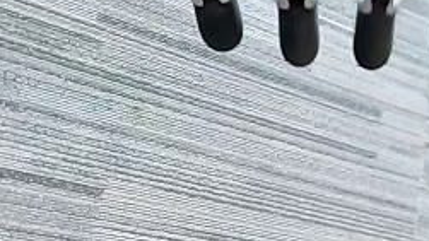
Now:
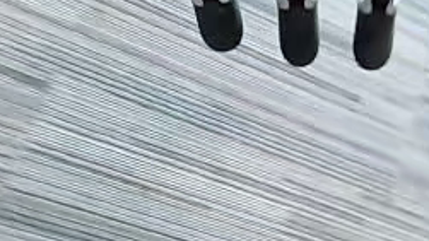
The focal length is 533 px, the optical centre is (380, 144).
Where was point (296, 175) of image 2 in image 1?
[331, 237]
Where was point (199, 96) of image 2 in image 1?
[238, 177]
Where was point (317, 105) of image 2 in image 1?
[340, 167]
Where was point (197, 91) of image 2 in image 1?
[236, 173]
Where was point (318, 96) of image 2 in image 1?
[341, 158]
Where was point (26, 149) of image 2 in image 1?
out of view
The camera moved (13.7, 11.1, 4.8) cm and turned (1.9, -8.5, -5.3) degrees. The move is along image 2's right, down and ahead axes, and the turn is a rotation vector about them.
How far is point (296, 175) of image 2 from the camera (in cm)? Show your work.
Match in image 1: (331, 237)
Lens distortion: small
With the camera's turn undone = (331, 237) rotated by (-1.9, 8.5, 5.3) degrees = (401, 254)
Shift in x = 401 − 296 = 105 px
Pixels from centre = 401 − 380 = 21 px
Depth = (focal length × move right − pixels from centre × move ahead) / shift = (533 × 13.7 − 21 × 4.8) / 105 = (7302.1 − 100.8) / 105 = 7201.3 / 105 = 68.6 cm
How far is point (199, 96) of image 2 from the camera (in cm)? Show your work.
Match in image 1: (238, 177)
Lens distortion: small
With the camera's turn undone = (238, 177) rotated by (-1.9, 8.5, 5.3) degrees = (317, 184)
Shift in x = 317 − 199 = 118 px
Pixels from centre = 317 − 380 = -63 px
Depth = (focal length × move right − pixels from centre × move ahead) / shift = (533 × 13.7 − (-63) × 4.8) / 118 = (7302.1 − (-302.4)) / 118 = 7604.5 / 118 = 64.4 cm
